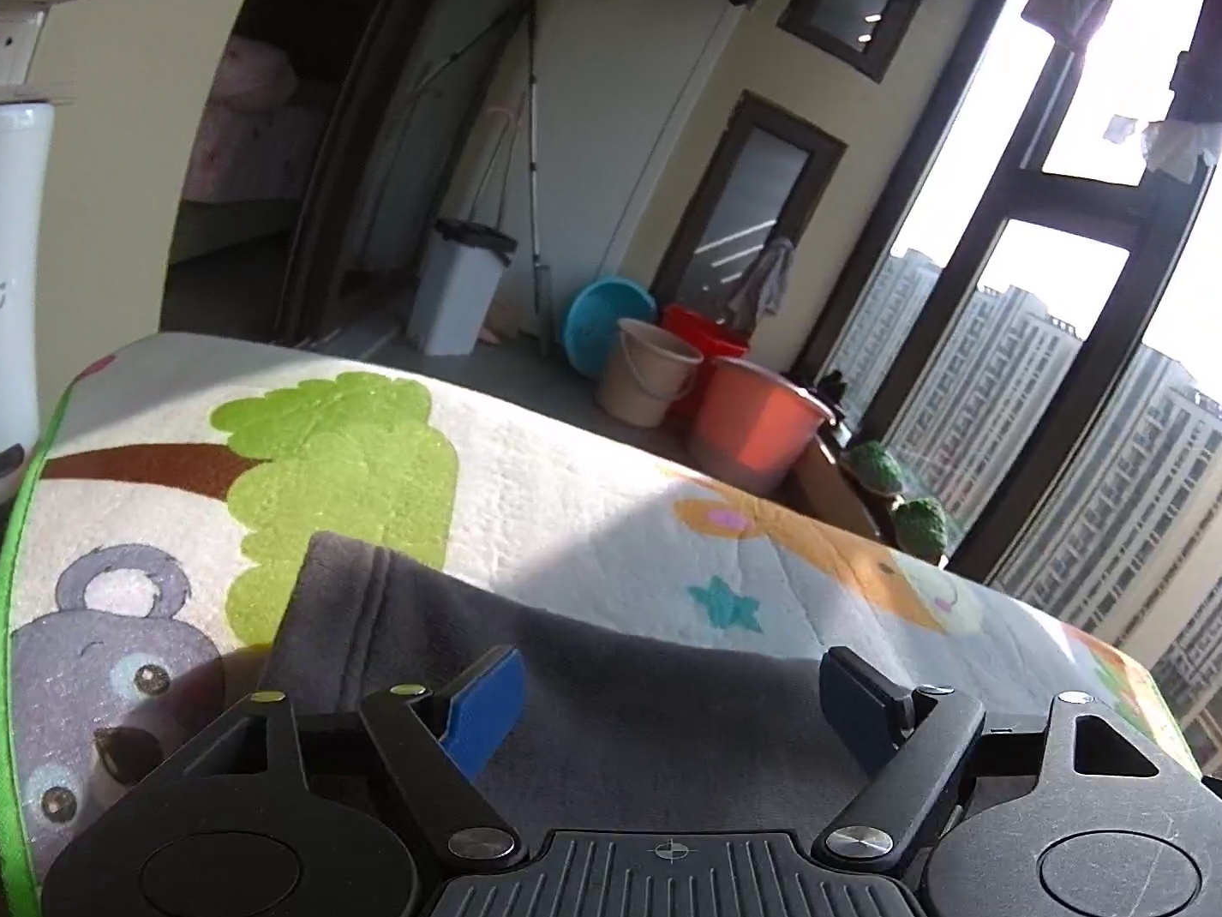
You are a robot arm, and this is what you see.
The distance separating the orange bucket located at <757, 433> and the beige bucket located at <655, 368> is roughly 0.357 metres.
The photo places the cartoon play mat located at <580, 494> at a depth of 0.373 metres.
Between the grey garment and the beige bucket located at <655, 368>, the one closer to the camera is the grey garment.
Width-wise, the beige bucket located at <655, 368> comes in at 0.255 metres.
